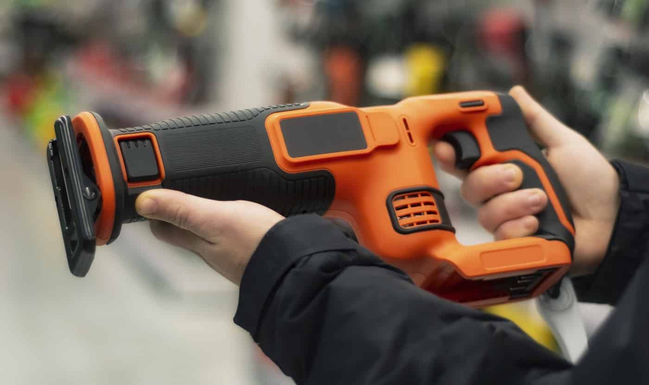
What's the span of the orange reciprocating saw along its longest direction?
15.3 in
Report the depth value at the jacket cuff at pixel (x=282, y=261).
23.4 in
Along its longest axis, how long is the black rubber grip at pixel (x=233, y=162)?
6.4 in
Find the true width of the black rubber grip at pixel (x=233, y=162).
2.6 in
